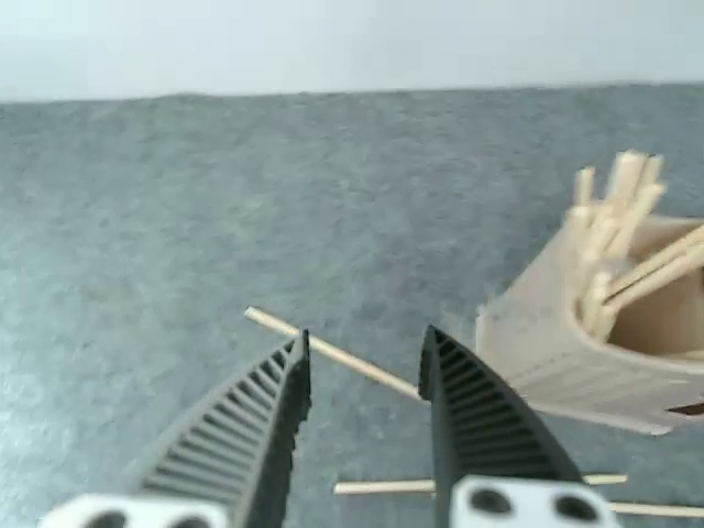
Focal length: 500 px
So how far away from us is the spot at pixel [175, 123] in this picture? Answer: 442 mm
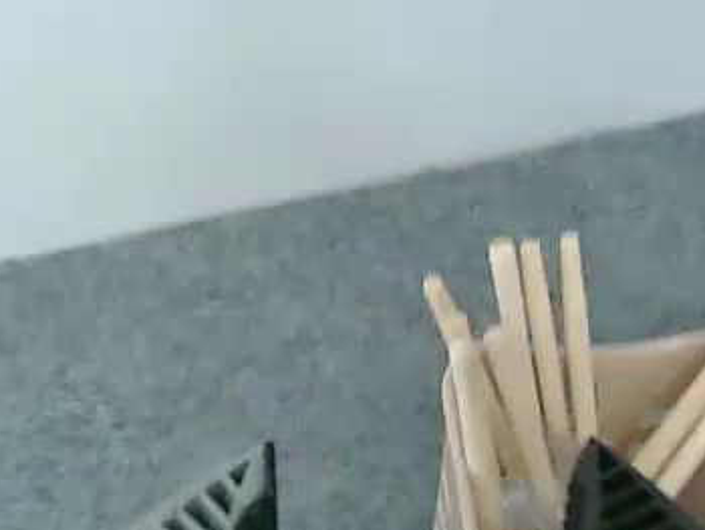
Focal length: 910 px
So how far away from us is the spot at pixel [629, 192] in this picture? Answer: 477 mm
